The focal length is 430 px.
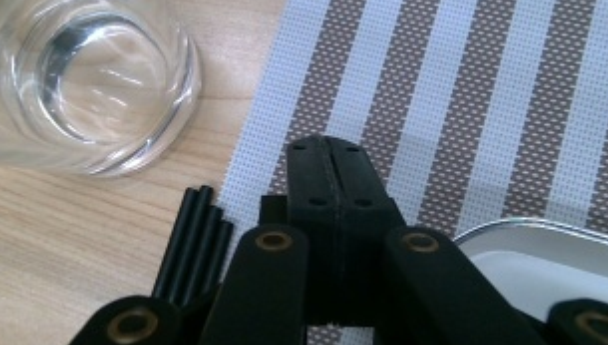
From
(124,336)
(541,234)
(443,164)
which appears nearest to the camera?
(124,336)

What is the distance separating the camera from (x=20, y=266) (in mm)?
139

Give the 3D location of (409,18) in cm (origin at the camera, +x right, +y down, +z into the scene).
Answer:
(3.4, -4.9, 13.9)

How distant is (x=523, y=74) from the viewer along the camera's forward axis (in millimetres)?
134

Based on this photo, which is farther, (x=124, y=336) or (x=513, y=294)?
(x=513, y=294)

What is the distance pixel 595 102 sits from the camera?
131 millimetres

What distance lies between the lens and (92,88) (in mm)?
138

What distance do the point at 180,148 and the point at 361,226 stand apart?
0.080m

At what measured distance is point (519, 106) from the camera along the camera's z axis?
0.434ft

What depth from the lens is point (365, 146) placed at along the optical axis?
0.135 metres

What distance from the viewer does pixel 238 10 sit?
14.5cm

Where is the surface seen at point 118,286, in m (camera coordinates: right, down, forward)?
(-0.059, 0.036, 0.136)

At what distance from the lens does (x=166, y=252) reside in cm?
13.2

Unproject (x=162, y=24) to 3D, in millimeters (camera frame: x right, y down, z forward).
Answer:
(-46, -47, 136)

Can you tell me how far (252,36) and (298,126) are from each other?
0.035m

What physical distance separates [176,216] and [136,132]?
0.029 m

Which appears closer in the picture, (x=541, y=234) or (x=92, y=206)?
(x=541, y=234)

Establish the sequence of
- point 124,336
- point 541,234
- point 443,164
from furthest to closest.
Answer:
1. point 443,164
2. point 541,234
3. point 124,336

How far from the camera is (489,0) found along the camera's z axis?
0.138 metres

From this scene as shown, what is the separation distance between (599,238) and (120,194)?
0.447 ft

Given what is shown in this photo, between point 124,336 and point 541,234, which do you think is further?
point 541,234

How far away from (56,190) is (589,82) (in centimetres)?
17.2

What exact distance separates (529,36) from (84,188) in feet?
0.493
